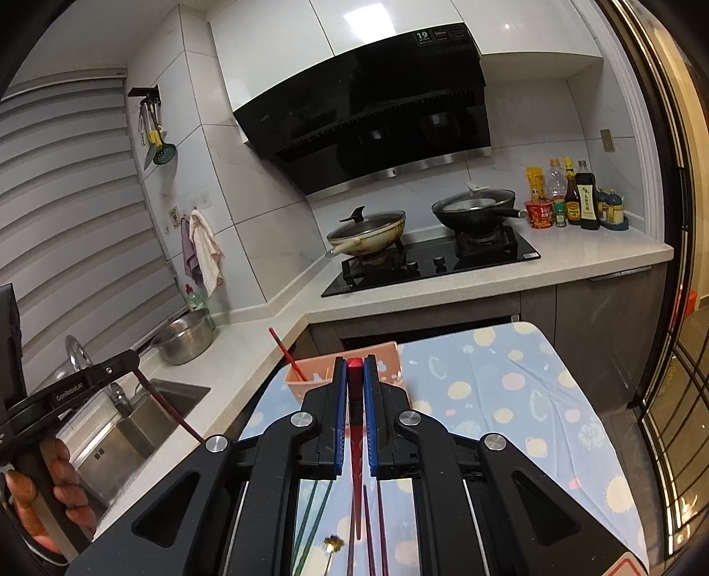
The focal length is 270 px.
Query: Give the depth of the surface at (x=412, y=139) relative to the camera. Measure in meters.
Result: Roughly 0.959 m.
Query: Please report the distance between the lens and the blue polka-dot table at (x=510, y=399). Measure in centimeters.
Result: Roughly 40.3 cm.
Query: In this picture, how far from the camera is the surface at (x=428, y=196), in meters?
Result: Roughly 1.163 m.
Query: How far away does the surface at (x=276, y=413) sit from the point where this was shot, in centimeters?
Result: Roughly 56.0 cm.
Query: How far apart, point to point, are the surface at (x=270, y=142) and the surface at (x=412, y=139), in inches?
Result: Roughly 22.1 in.
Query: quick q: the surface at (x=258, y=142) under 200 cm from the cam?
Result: Yes.
